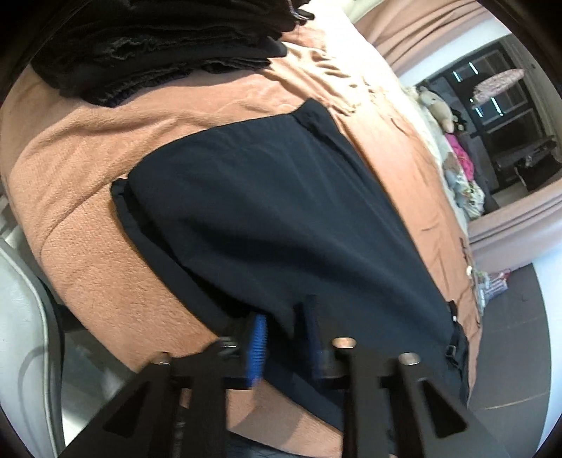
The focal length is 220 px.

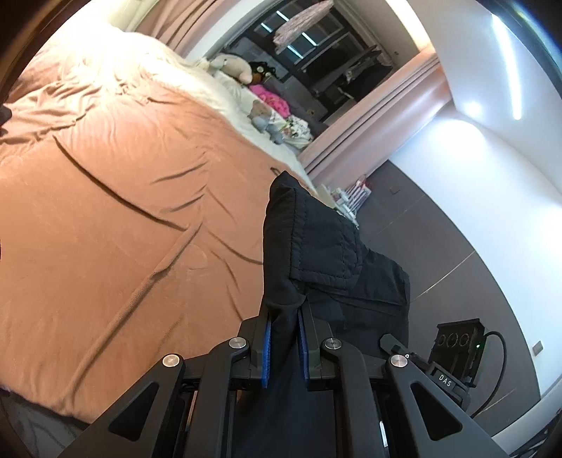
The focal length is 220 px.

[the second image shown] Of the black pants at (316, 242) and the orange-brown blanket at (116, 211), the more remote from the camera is the orange-brown blanket.
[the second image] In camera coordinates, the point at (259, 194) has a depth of 60.1 cm.
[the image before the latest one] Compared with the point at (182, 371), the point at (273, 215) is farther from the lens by 5.6 cm.
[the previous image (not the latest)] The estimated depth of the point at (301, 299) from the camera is 12.1 cm.
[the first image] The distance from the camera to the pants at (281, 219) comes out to 12.0 cm.
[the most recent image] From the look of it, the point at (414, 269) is 137.2 cm from the camera.
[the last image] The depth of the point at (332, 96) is 198.3 cm.
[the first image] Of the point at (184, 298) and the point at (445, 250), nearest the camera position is the point at (184, 298).
